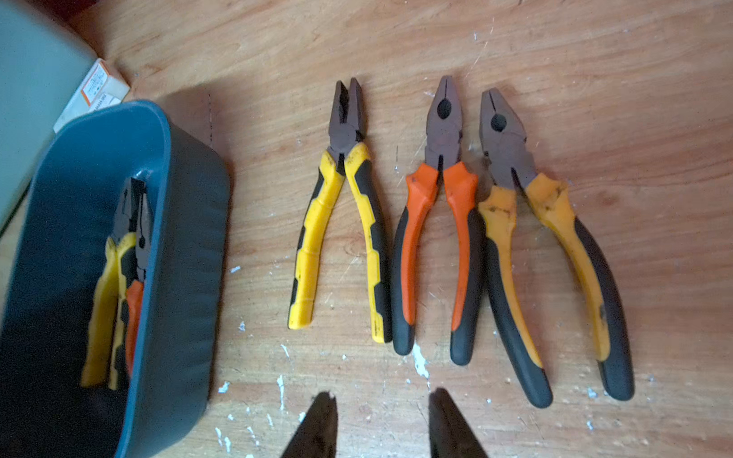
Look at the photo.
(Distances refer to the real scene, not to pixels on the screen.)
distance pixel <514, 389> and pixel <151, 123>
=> about 31.7 cm
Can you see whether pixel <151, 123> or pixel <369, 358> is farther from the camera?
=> pixel <151, 123>
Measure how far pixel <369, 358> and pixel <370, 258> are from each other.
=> about 6.3 cm
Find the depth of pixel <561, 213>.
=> about 15.5 cm
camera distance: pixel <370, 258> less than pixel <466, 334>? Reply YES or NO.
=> NO
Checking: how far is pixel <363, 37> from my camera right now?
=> about 25.0 cm
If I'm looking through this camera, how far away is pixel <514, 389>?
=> about 16.4 cm
